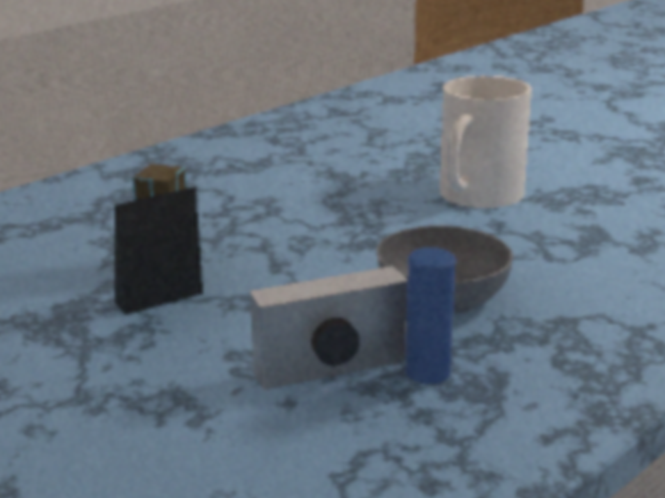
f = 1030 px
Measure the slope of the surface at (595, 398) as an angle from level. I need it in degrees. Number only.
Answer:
0
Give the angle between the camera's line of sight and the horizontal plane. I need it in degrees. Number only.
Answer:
25
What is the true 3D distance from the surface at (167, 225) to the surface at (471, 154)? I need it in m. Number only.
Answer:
0.31
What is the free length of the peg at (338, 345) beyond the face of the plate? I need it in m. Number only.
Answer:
0.01
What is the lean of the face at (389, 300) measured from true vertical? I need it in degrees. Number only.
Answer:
0
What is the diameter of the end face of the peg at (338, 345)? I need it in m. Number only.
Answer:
0.03
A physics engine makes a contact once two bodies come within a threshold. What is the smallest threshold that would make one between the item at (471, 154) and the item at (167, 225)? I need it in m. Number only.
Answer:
0.25
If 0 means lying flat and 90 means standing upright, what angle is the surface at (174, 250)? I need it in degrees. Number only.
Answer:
90
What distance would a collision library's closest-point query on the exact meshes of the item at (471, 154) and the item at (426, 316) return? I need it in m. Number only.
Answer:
0.24
